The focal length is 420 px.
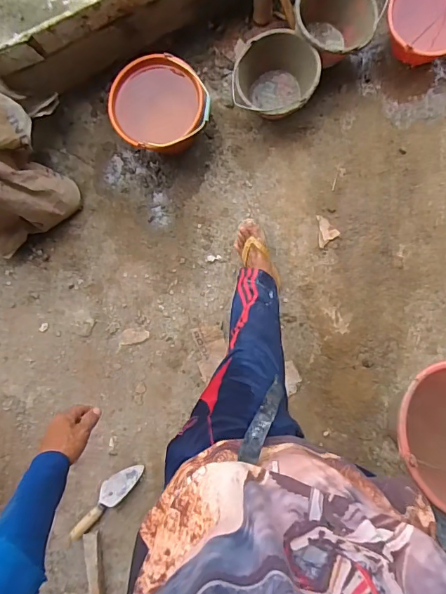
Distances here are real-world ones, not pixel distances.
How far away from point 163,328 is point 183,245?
0.922 ft

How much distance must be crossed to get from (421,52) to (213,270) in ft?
3.010

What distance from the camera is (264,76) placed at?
4.380 ft

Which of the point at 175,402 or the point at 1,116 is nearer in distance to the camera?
the point at 1,116

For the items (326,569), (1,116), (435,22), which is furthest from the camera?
(435,22)

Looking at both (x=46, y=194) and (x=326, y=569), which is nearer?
(x=326, y=569)

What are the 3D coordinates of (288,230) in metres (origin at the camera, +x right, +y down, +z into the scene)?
(0.205, -0.212, 1.335)

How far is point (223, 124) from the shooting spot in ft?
4.430

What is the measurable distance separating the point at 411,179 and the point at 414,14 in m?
0.472

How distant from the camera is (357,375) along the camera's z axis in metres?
1.309

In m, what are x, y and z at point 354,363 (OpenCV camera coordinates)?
(0.397, 0.198, 1.311)

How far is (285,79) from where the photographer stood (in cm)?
133.7

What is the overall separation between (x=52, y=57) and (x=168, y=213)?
561 millimetres

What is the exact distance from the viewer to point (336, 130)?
1.320 meters

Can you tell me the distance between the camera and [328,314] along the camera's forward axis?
1303 mm

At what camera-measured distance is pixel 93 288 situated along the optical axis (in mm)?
1392

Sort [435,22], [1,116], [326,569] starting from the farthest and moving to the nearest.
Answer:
[435,22], [1,116], [326,569]

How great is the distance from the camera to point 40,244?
1.395 m

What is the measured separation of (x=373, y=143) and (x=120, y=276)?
3.004 ft

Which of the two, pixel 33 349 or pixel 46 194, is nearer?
pixel 46 194

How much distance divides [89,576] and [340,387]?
3.190 ft

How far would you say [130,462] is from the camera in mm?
1375

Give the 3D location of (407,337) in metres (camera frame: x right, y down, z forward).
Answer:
(0.553, 0.119, 1.305)
